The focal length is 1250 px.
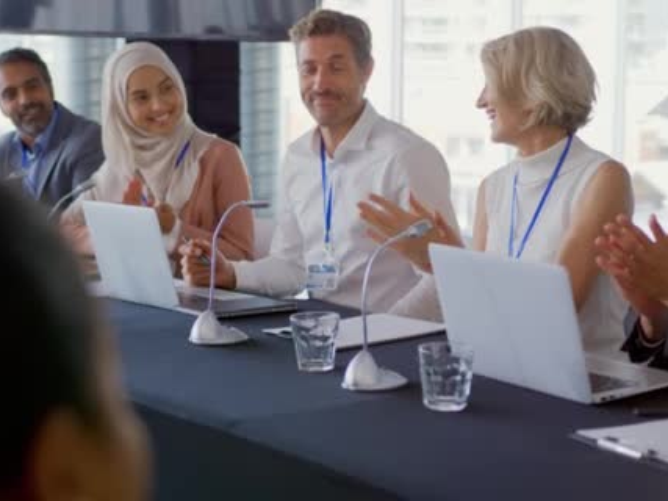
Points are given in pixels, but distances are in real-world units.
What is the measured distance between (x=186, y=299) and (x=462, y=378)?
126 cm

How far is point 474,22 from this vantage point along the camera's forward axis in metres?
7.86

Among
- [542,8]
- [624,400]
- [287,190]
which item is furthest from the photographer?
[542,8]

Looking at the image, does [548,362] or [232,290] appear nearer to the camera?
[548,362]

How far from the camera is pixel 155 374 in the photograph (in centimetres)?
232

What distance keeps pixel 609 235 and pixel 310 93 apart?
1425 mm

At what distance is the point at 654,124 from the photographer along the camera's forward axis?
7.81m

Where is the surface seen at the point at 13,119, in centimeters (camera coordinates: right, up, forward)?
(-125, 51, 491)

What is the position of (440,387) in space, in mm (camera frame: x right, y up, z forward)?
(169, -217, 1975)

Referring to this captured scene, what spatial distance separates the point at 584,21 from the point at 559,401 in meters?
6.09

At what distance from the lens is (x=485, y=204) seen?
10.2 ft

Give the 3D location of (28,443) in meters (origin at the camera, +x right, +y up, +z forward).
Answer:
(-0.09, -0.06, 0.37)

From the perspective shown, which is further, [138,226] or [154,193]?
[154,193]

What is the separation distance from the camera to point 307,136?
11.9 feet

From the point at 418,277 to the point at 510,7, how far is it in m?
4.63

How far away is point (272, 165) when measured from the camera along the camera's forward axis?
23.7ft

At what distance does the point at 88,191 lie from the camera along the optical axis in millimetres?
4191

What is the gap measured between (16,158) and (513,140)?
2560 millimetres

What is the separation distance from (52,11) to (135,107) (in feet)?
2.32

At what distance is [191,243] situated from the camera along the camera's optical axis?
318 centimetres

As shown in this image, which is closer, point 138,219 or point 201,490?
point 201,490

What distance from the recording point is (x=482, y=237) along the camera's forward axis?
3.12m

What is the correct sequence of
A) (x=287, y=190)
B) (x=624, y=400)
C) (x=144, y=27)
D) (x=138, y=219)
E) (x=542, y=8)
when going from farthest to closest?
(x=542, y=8)
(x=144, y=27)
(x=287, y=190)
(x=138, y=219)
(x=624, y=400)
